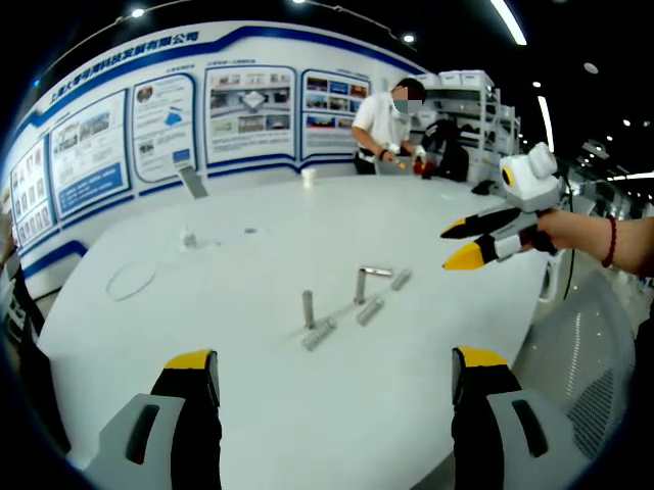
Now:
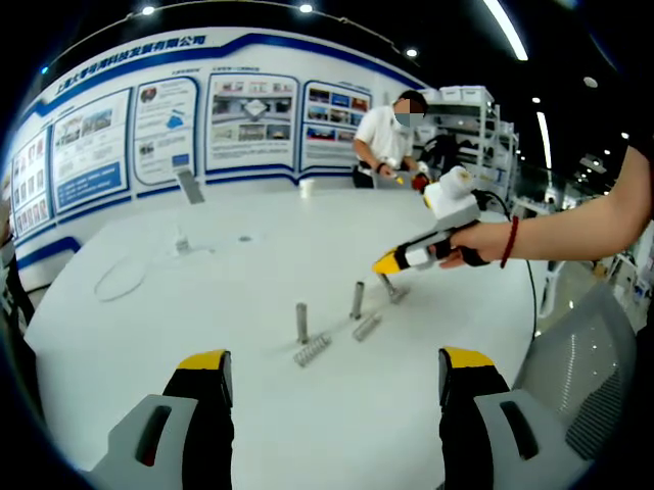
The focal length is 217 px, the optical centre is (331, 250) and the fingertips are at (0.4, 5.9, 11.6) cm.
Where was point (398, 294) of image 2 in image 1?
[400, 279]
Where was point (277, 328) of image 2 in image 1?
[284, 315]
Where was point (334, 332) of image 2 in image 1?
[339, 316]
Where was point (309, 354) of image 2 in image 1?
[316, 338]
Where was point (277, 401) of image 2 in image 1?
[285, 384]
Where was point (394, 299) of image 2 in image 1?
[397, 284]
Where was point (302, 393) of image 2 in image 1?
[310, 376]
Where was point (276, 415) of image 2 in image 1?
[284, 398]
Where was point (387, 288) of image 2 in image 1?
[389, 273]
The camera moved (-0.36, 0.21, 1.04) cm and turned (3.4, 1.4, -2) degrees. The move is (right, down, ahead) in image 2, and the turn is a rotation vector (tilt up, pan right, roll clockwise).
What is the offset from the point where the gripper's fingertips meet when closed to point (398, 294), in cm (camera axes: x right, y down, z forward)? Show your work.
In image 1: (400, 279)
Lens distortion: small
With the camera's turn undone = (400, 279) rotated by (-3.4, -1.4, 2) degrees = (394, 294)
Parallax in x = 394 - 398 = -4 px, too small to triangulate
Estimated depth ≈ 34.6 cm
Right of the camera ≈ 11.1 cm
Down from the camera ≈ 7.4 cm
Offset = (right, down, depth) - fingertips = (11.1, 7.4, 34.6) - (0.4, 5.9, 11.6) = (10.7, 1.5, 23.0) cm
If I closed now, would that point be between the fingertips? no
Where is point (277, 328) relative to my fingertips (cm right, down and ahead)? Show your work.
In image 1: (284, 315)
Lens distortion: small
With the camera's turn undone = (284, 315) rotated by (-3.4, -1.4, 2) degrees = (275, 328)
Parallax in x = 275 - 277 = -2 px, too small to triangulate
Estimated depth ≈ 27.2 cm
Right of the camera ≈ -7.3 cm
Down from the camera ≈ 10.5 cm
Offset = (right, down, depth) - fingertips = (-7.3, 10.5, 27.2) - (0.4, 5.9, 11.6) = (-7.7, 4.6, 15.6) cm
If I closed now, would that point be between the fingertips? no
